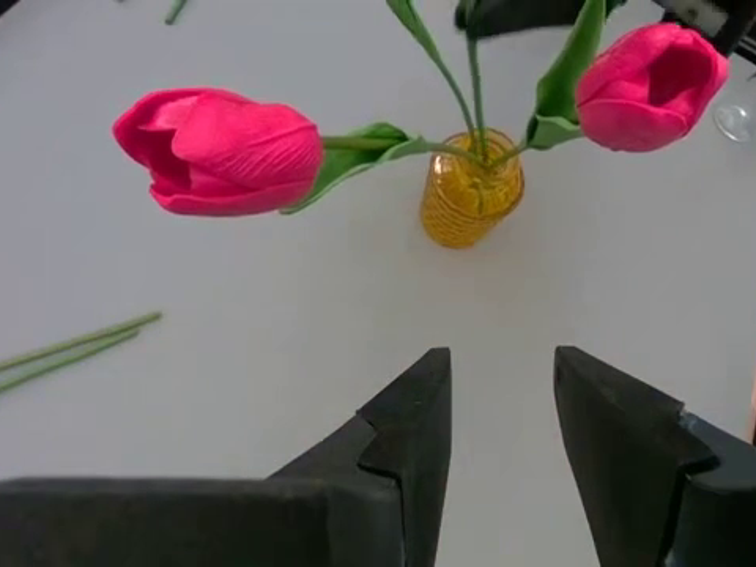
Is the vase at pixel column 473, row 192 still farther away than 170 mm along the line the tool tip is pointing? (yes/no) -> Yes
